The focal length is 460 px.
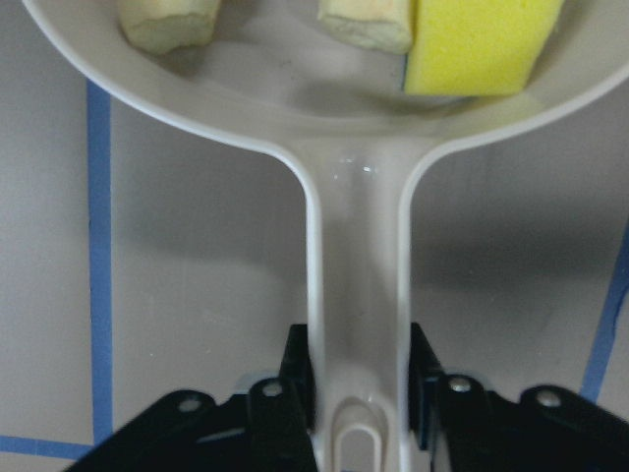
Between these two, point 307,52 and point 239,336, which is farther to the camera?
point 239,336

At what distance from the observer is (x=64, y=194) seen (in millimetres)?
201

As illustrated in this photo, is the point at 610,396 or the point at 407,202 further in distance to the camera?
the point at 610,396

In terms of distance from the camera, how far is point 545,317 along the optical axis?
21.4 centimetres

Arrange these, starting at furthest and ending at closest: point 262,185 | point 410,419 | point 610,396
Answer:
point 610,396 → point 262,185 → point 410,419

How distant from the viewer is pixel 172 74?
0.174m

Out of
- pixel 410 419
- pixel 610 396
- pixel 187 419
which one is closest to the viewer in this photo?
pixel 187 419

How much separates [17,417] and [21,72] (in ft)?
0.544

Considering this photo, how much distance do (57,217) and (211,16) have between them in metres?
0.113

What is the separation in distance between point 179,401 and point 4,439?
19.5 centimetres

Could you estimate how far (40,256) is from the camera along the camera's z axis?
20.8 centimetres

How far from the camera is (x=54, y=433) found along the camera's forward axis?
23.1 centimetres

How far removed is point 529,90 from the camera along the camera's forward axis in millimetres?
156

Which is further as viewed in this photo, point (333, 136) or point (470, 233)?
point (470, 233)

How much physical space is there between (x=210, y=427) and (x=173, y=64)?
0.446ft

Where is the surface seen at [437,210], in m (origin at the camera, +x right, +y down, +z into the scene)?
(0.051, -0.010, 0.202)

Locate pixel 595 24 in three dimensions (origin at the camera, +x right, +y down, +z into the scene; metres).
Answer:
(0.091, -0.071, 0.153)

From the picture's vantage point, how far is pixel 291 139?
14.6cm

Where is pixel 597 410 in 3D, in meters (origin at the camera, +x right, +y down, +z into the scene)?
(0.059, 0.038, 0.098)

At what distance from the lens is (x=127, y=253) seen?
0.208 metres

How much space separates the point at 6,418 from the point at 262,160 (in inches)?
7.25

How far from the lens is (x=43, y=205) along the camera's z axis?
0.202 m

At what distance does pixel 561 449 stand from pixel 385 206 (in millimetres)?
78
